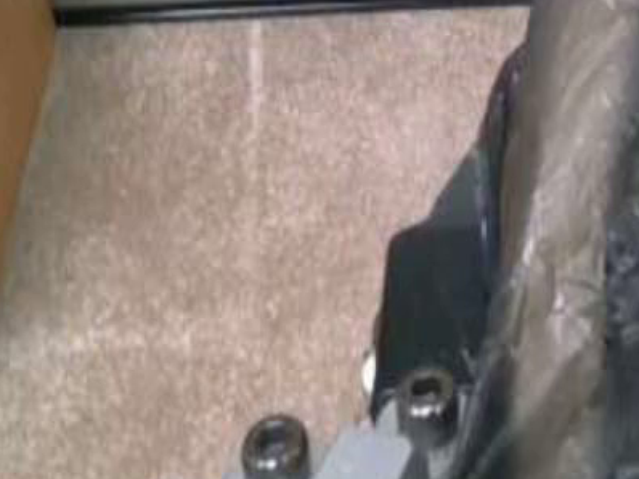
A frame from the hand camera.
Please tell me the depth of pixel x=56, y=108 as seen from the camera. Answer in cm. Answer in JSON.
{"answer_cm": 74.2}
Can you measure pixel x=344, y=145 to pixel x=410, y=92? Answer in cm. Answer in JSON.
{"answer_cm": 7.8}
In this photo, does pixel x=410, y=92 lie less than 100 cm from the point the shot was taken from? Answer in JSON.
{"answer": true}
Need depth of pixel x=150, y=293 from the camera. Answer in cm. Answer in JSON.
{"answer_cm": 63.9}
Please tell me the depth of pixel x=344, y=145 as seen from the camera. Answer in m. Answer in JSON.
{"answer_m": 0.703}
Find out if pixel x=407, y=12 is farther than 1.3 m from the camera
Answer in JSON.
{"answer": false}
